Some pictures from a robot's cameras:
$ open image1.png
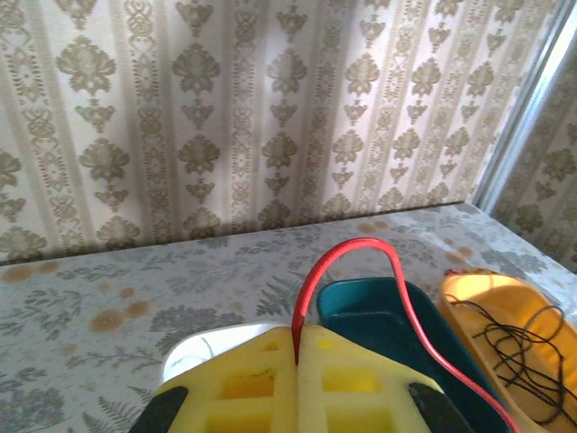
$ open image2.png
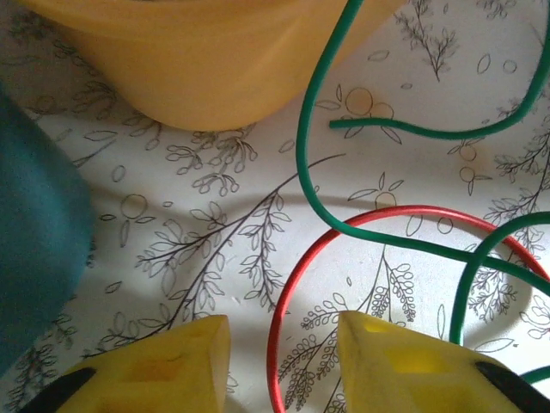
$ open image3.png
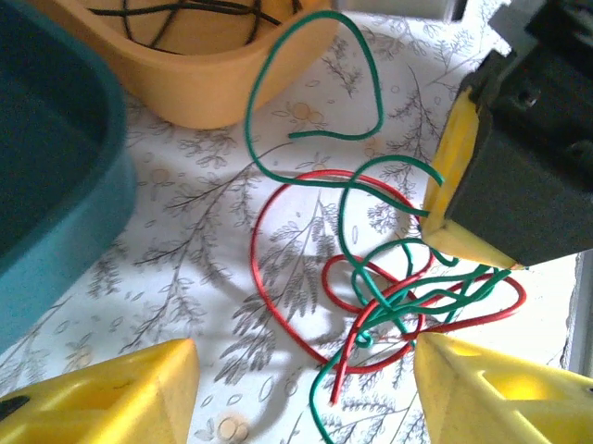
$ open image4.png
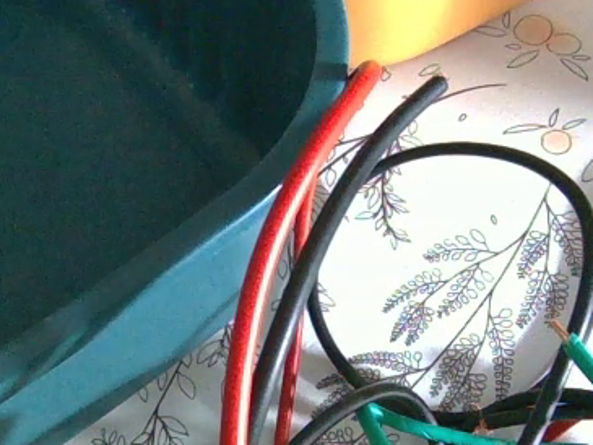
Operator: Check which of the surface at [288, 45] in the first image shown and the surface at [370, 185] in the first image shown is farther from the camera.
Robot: The surface at [370, 185] in the first image shown
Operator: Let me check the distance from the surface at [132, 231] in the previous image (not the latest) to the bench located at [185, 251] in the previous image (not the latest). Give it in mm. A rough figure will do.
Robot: 29 mm
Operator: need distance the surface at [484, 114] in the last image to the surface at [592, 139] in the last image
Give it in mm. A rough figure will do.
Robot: 29 mm
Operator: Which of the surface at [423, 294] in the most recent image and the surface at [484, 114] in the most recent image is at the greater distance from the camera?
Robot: The surface at [484, 114] in the most recent image
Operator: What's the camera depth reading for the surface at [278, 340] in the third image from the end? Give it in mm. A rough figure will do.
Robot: 105 mm
